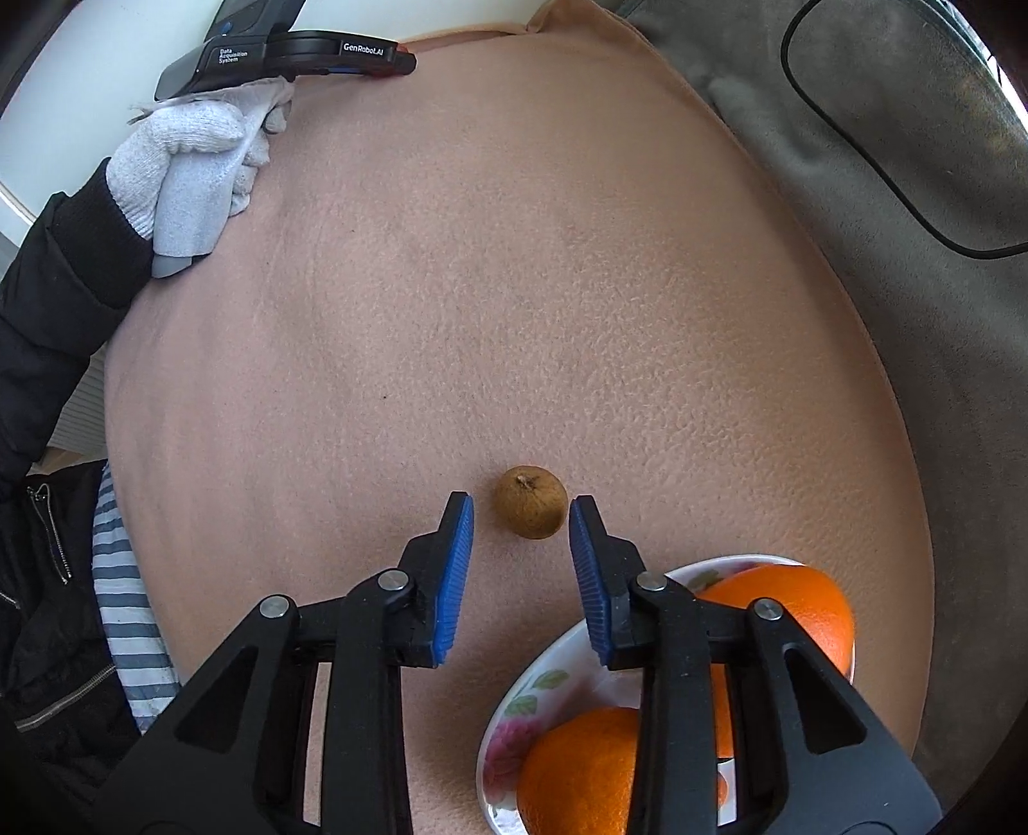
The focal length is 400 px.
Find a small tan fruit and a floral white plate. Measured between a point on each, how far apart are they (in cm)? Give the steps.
Small tan fruit: at (530, 497), depth ≈ 13.0 cm
Floral white plate: at (565, 683), depth ≈ 11.7 cm
Offset across the image ≈ 7.1 cm
Depth offset = 13.0 - 11.7 = 1.3 cm
Distance = √(offset across the image² + depth offset²) = √(7.1² + 1.3²) = 7.2 cm
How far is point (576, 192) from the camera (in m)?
0.187
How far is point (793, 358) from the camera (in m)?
0.170
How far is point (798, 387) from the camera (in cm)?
16.6
